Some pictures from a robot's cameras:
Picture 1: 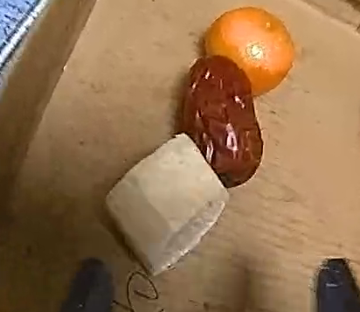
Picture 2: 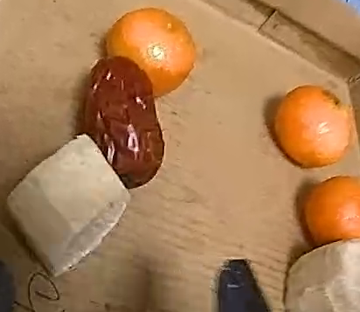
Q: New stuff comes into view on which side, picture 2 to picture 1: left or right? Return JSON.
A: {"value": "left"}
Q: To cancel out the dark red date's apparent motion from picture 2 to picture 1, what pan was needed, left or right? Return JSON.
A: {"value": "right"}
